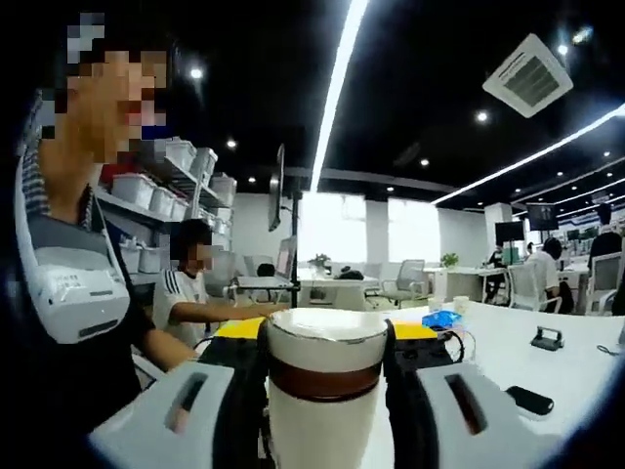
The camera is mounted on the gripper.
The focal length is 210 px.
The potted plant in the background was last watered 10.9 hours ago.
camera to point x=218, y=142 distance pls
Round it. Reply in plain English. Roughly 3.1 meters.
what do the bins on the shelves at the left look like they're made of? Probably white plastic
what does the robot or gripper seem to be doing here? Picking up or moving a cup
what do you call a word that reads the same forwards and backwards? A word that reads the same both ways is called a palindrome.
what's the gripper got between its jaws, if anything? A white cup with a brown band
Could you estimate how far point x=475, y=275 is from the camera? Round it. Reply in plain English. Roughly 2.7 meters from the viewpoint.
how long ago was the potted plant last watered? 10.9 hours ago
